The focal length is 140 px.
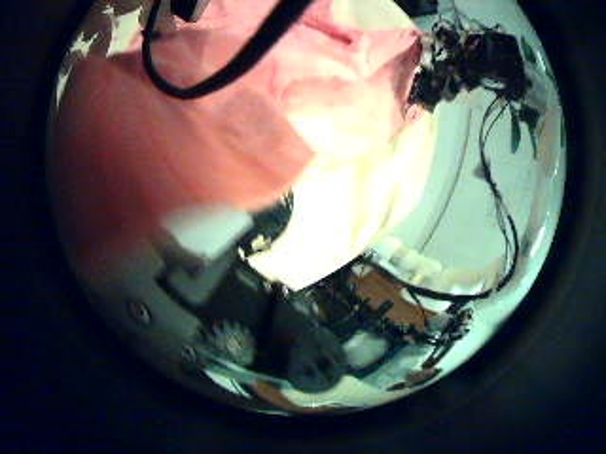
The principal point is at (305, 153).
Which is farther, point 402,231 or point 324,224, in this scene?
point 402,231

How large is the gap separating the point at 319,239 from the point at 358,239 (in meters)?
0.17

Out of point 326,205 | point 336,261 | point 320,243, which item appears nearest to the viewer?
point 326,205

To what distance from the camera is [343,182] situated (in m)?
0.25

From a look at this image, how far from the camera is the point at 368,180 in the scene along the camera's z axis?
28.9 centimetres

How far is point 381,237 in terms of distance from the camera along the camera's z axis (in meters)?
0.47

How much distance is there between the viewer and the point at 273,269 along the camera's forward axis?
0.23m

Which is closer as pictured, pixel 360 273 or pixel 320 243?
pixel 320 243

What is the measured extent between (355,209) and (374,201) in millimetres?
74

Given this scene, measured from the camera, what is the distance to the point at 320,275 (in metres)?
0.33

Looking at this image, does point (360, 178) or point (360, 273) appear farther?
point (360, 273)

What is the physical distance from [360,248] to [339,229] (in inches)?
8.00

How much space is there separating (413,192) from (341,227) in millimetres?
450

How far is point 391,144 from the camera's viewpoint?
0.30 meters

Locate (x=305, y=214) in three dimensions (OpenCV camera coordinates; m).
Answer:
(0.001, 0.101, 0.224)

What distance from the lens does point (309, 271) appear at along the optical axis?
28.9 centimetres

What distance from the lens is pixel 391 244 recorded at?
439 millimetres

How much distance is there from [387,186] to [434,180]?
970mm

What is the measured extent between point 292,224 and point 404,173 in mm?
379

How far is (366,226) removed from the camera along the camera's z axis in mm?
355

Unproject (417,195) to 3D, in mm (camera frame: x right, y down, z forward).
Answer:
(559, 212, 579)

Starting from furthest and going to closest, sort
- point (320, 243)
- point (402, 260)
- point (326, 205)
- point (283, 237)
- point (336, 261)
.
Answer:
point (402, 260) → point (336, 261) → point (320, 243) → point (326, 205) → point (283, 237)

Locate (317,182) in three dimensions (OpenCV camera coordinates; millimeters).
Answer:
(18, 45, 217)
